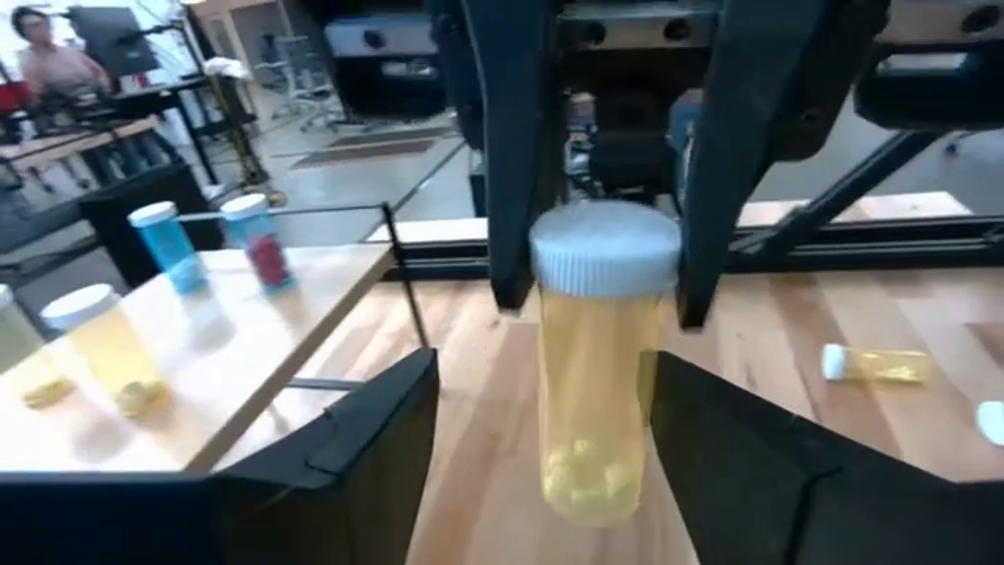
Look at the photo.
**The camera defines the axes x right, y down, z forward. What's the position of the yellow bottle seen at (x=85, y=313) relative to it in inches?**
[-7.4, 0.5, 8.9]

